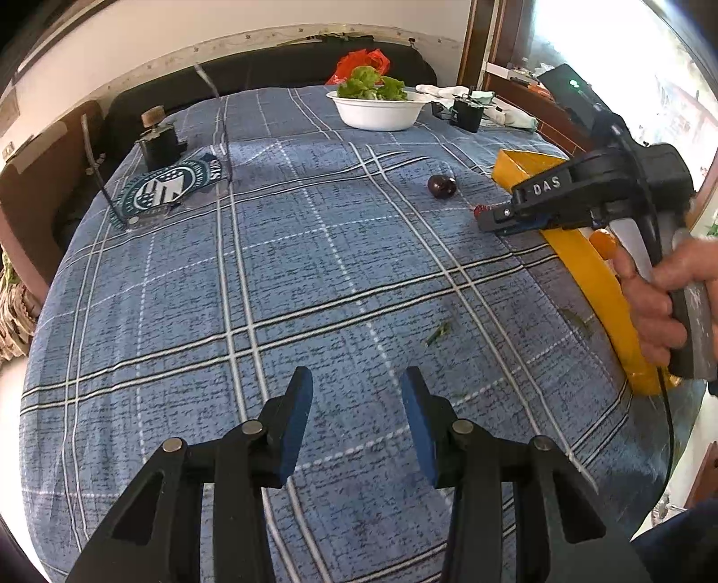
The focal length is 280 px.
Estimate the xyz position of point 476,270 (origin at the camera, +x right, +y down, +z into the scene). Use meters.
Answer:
(0.094, -0.025, 0.204)

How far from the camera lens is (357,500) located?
0.110m

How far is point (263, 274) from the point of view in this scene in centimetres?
18.7

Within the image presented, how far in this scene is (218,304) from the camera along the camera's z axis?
170mm

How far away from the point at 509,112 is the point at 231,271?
66.0 centimetres

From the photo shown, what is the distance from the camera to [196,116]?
391 millimetres

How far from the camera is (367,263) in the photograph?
20.0cm

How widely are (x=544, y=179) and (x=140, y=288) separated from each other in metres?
0.294

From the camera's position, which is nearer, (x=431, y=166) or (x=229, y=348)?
(x=229, y=348)

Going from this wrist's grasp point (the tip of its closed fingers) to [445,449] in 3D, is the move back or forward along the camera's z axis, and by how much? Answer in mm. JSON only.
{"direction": "back", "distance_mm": 61}

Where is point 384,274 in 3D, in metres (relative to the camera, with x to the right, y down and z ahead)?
(0.019, -0.020, 0.194)

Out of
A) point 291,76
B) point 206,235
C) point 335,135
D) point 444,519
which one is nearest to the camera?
point 444,519

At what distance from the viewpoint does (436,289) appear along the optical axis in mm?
190

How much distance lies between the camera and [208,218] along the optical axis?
0.220m

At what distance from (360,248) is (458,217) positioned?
4.22 inches

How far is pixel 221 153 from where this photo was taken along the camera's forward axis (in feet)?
0.933

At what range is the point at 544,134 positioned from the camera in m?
0.824

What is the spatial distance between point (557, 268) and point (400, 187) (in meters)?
0.177

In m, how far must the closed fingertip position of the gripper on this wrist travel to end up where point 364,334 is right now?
0.039

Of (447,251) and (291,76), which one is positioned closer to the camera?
(447,251)

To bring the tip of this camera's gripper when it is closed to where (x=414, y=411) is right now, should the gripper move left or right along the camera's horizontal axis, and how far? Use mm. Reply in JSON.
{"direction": "right", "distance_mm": 21}

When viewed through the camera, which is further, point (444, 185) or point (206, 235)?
point (444, 185)

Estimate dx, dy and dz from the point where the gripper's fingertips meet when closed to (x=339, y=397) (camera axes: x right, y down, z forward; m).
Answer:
(-0.010, 0.016, 0.012)

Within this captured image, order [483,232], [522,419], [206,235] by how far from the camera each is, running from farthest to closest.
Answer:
1. [483,232]
2. [206,235]
3. [522,419]

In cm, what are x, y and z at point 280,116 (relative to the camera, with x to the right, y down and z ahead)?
(-13.3, -31.8, 38.2)

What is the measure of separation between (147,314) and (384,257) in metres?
0.185

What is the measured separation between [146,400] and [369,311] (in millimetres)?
158
